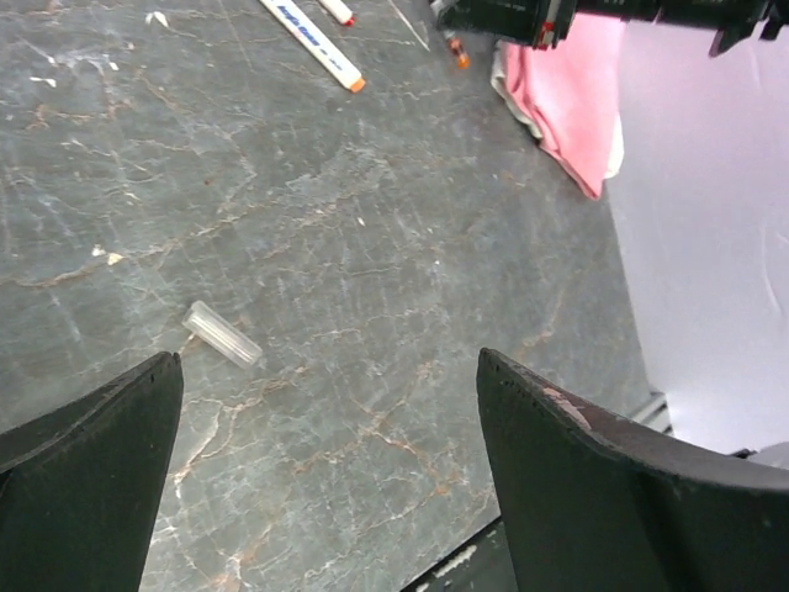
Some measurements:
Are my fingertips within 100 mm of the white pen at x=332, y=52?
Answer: no
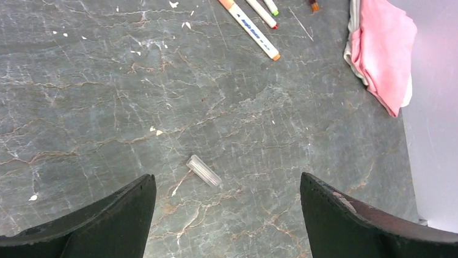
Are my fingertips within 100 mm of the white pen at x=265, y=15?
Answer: no
